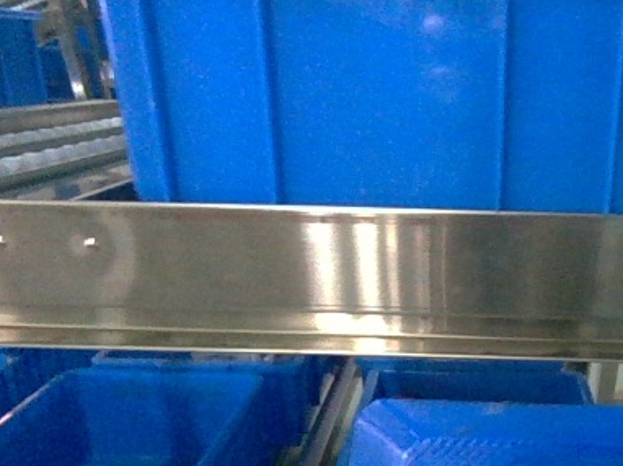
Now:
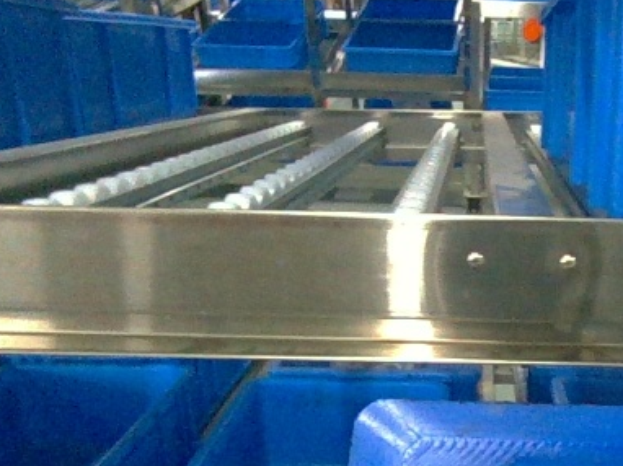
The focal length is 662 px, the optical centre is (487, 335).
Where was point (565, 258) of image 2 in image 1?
[88, 241]
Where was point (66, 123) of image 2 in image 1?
out of view
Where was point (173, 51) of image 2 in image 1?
[9, 42]
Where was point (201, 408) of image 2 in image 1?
[27, 398]
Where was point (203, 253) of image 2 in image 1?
out of view
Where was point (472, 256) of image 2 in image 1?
out of view
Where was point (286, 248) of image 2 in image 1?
out of view
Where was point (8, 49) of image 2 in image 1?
out of view
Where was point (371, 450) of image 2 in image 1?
on the gripper
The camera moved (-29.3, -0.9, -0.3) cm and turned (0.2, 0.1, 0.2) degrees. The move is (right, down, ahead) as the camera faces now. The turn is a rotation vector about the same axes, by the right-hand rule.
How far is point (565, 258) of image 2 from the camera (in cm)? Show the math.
Match in image 1: (88, 241)
Lens distortion: small
With the camera's turn undone = (88, 241) rotated by (-0.2, -0.1, -0.2) degrees = (86, 245)
Parallax in x = 86 - 565 = -479 px
Pixels from centre = 86 - 487 = -401 px
Depth = (focal length * move right - pixels from centre * move ahead) / parallax = (662 * (-29.3) - (-401) * (-0.3)) / (-479) = (-19396.6 - 120.3) / (-479) = -19516.9 / (-479) = 40.7 cm
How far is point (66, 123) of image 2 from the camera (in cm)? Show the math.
Match in image 1: out of view, so can't triangulate
Depth by eye ≈ 83.3 cm
